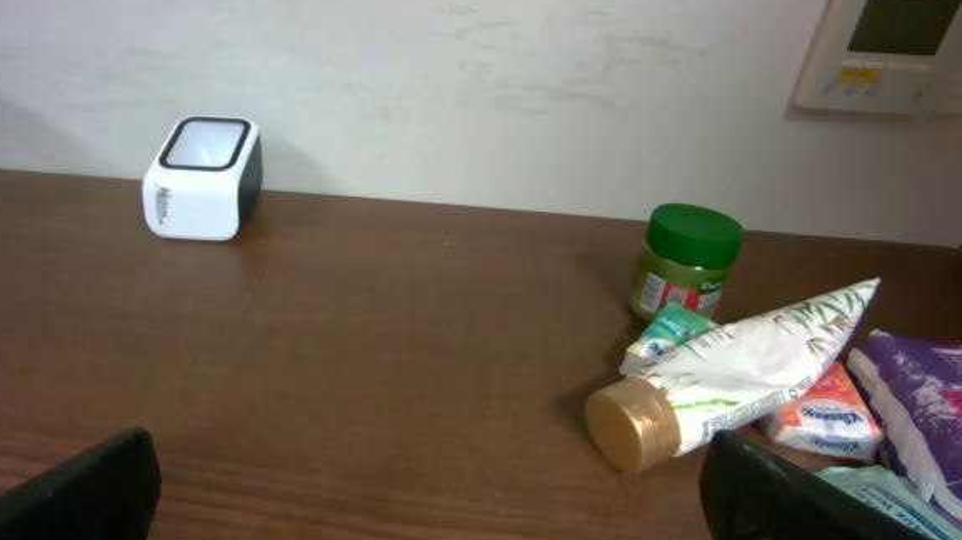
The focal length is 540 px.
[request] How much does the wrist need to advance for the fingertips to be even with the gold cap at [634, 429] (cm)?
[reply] I'd say 15.1 centimetres.
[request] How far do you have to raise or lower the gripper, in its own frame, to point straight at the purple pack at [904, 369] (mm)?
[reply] For the arm to point straight at the purple pack at [904, 369], its up/down shift in the tool frame is 121 millimetres down.
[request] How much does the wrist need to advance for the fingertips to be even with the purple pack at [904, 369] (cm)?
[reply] I'd say 19.6 centimetres.
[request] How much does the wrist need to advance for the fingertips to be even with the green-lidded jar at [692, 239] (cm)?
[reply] I'd say 29.4 centimetres.
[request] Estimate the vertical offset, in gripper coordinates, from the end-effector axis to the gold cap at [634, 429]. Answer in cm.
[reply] The gripper's vertical error to the gold cap at [634, 429], expressed in its own frame, is 12.7 centimetres down.
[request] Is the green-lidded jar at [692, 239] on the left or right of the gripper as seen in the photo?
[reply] From what I can see, right.
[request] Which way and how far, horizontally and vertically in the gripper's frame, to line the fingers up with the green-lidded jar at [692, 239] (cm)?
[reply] Move the gripper 19.4 centimetres right and 7.7 centimetres down.
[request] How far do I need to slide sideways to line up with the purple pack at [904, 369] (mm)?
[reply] About 287 millimetres right.
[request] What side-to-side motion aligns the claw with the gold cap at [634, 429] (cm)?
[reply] I'd say 11.0 centimetres right.
